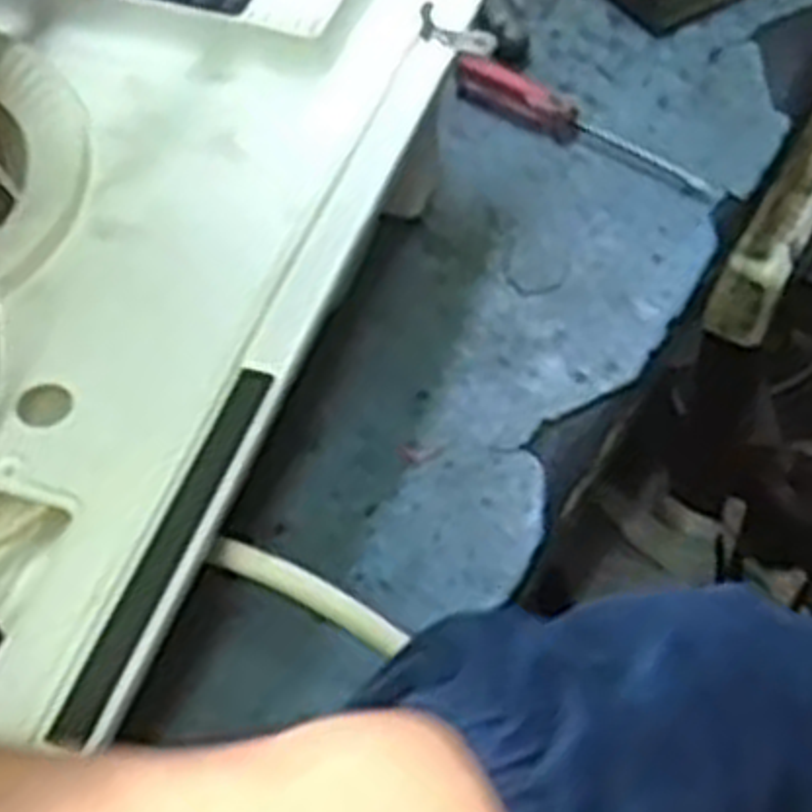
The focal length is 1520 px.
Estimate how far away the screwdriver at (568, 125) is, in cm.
62.2
